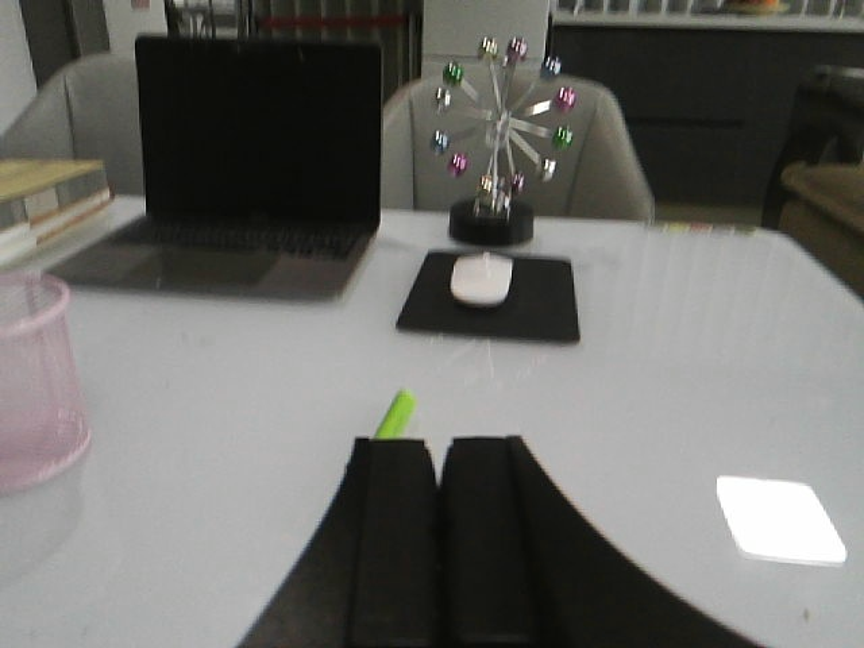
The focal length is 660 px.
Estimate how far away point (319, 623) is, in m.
0.073
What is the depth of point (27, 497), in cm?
39.1
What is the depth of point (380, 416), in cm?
47.2
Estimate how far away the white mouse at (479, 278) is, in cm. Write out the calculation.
Actual size ≈ 5.6 cm
Endpoints: (451, 276), (509, 282)
Size in pixels = √((509 − 451)² + (282 − 276)²) = 58 px
Distance = focal length × actual size ÷ size in pixels = 660 × 5.6 ÷ 58 = 63.7 cm
